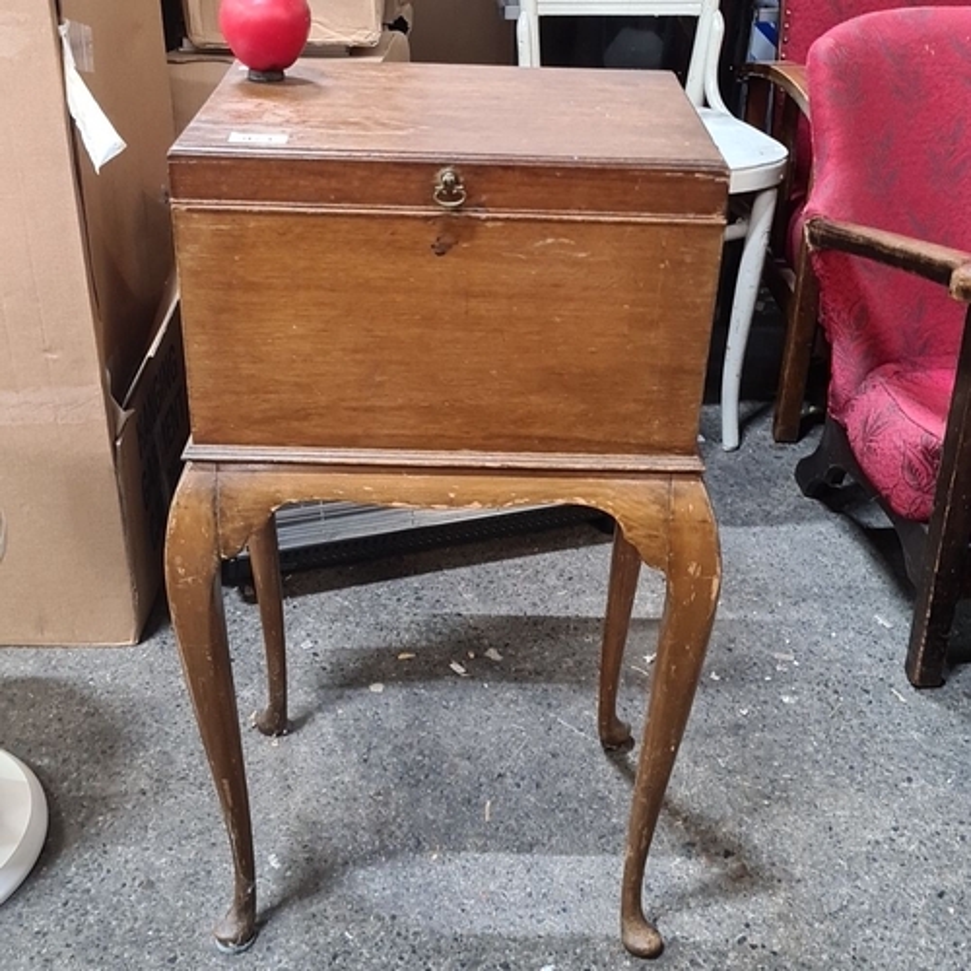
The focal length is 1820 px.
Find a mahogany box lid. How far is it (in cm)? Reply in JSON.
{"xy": [453, 133], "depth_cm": 139.0}
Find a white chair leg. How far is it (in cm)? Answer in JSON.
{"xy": [744, 309], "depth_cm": 240.0}
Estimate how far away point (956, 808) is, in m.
1.81
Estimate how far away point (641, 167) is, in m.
1.33
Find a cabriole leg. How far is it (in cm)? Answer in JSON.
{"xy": [212, 682], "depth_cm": 151.3}
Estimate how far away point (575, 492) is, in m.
1.43
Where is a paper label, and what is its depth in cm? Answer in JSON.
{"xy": [88, 105], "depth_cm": 170.3}
